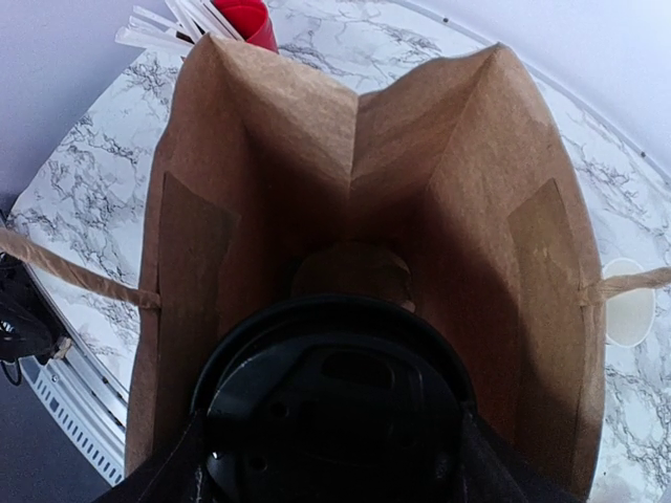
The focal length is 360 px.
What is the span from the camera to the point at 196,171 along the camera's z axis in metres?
0.11

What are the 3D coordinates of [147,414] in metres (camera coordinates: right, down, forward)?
(-0.046, 0.042, 0.078)

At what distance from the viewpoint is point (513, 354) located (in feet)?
0.43

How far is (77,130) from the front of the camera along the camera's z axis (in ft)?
1.59

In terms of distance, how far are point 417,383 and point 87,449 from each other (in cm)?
48.1

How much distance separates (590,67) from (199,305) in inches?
24.01

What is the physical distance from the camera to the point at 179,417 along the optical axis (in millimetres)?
90

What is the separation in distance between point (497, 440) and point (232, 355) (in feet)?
0.24

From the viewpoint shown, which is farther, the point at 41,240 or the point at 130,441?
the point at 41,240

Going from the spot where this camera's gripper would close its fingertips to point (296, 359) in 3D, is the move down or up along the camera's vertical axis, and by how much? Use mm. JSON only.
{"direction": "up", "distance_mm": 23}

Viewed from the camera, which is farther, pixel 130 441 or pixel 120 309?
pixel 120 309

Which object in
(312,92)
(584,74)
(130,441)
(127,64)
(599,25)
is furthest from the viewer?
(127,64)

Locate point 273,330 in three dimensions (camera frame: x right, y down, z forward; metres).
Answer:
(-0.015, 0.022, 0.097)

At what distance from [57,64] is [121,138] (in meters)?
0.20

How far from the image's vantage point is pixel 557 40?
0.41m

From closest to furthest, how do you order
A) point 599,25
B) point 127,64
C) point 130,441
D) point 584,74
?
point 130,441
point 599,25
point 584,74
point 127,64

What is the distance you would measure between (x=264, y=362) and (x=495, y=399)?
11.4 cm

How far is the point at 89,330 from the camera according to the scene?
0.39m

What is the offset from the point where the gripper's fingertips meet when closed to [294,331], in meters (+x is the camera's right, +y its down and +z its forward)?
(-0.010, -0.030, 0.001)

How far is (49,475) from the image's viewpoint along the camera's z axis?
33.8 cm

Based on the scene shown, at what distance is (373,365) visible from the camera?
0.09 metres

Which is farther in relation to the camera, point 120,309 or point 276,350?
point 120,309

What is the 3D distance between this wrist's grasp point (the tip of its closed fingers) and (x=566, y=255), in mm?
88

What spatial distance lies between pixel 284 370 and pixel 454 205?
133mm

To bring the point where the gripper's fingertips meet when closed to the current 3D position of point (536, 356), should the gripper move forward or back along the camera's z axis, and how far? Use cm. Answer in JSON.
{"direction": "forward", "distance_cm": 1.8}

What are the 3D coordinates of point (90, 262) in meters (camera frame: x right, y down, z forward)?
(-0.318, 0.019, 0.417)

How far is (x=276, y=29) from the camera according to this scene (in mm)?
506
